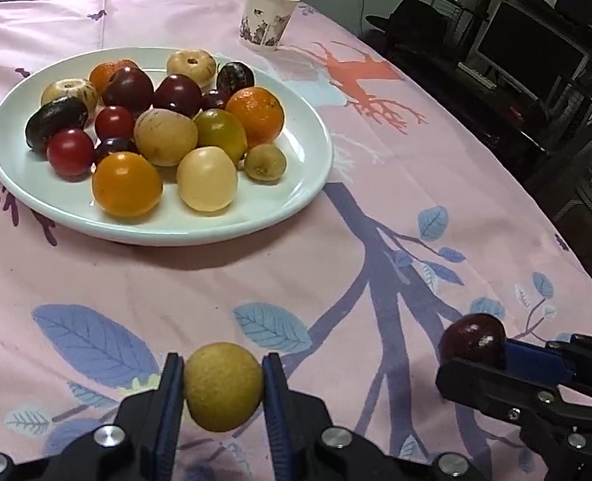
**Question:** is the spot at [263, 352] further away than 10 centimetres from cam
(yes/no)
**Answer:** yes

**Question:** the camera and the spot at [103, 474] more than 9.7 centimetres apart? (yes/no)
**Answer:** no

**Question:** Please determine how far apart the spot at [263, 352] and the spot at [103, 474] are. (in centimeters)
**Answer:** about 13.7 centimetres

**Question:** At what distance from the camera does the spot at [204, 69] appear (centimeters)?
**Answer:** about 32.4 centimetres

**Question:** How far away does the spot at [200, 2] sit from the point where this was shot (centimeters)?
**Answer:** about 55.8 centimetres

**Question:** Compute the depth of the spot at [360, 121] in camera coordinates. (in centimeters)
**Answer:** about 39.0 centimetres

